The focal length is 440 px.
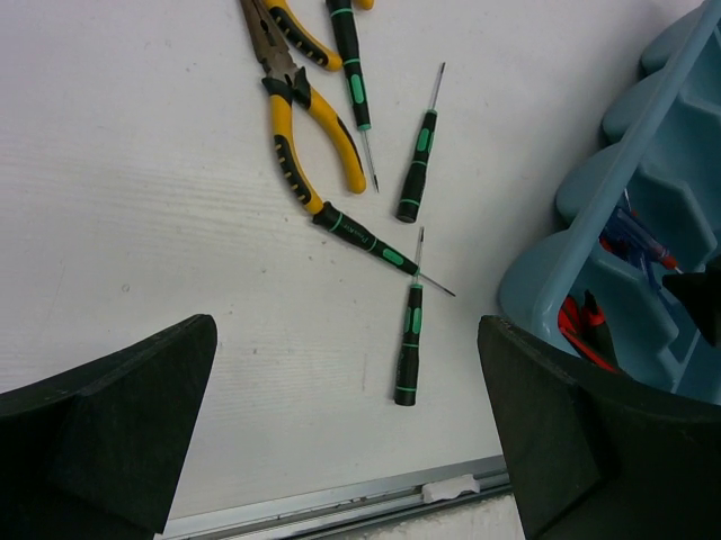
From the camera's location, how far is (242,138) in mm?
294

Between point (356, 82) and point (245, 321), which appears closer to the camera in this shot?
point (245, 321)

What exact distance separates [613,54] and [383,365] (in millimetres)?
454

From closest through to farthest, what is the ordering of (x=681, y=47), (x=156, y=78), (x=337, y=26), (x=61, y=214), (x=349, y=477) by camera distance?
(x=61, y=214) < (x=156, y=78) < (x=337, y=26) < (x=349, y=477) < (x=681, y=47)

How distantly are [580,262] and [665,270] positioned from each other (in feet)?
0.799

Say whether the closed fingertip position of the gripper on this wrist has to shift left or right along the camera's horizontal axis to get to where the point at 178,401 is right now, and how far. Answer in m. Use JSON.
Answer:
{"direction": "left", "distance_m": 0.045}

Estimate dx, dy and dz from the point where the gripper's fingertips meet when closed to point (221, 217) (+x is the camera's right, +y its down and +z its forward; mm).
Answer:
(-87, -55, 138)

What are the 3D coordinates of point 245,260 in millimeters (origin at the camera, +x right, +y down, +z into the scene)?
(-80, -10, 296)

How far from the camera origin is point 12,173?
233mm

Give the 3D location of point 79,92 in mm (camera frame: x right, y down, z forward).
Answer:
(-162, -104, 247)

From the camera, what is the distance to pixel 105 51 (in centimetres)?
25.3

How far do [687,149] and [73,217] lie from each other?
61.6 cm

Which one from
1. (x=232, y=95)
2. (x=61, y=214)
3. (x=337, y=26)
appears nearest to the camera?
(x=61, y=214)

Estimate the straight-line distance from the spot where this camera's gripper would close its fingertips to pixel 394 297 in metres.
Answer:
0.210

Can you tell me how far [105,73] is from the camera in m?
0.253

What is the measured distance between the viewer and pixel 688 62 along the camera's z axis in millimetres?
410

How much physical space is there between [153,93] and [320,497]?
0.300 m

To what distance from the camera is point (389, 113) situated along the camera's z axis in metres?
0.352

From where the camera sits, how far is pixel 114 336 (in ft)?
0.846

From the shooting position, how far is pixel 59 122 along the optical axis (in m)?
0.243

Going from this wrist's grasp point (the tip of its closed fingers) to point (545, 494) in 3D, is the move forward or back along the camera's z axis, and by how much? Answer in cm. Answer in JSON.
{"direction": "back", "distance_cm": 5.3}

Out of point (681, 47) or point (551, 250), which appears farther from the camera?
point (681, 47)

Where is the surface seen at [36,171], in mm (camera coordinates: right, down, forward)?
(-179, -57, 238)

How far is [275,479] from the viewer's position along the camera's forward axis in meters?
0.310

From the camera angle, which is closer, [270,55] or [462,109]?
[270,55]

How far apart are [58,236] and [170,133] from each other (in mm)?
89

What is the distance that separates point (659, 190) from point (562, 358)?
443mm
